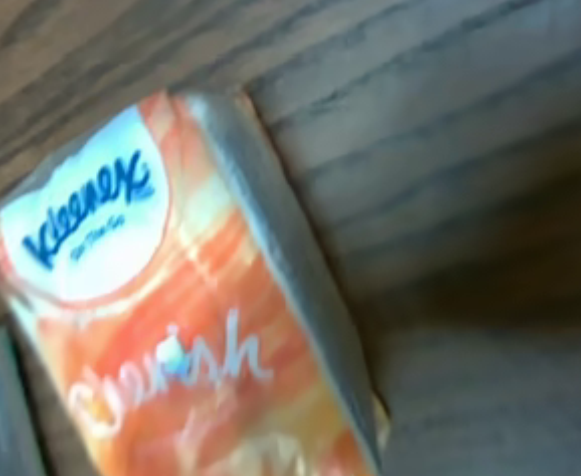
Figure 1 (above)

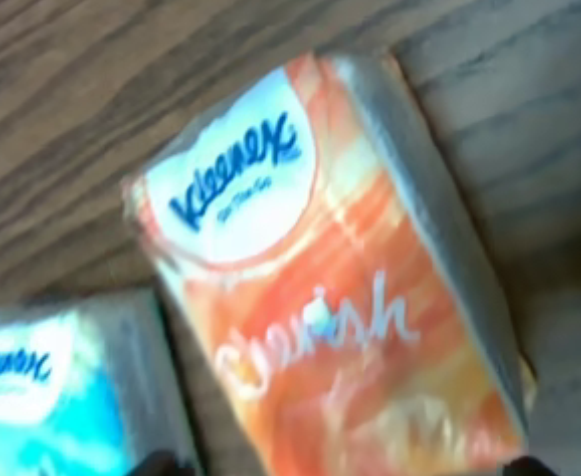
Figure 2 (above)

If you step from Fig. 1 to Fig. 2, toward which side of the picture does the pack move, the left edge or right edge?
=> right edge
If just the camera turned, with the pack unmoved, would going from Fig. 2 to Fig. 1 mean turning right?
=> yes
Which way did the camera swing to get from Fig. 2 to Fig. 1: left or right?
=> right
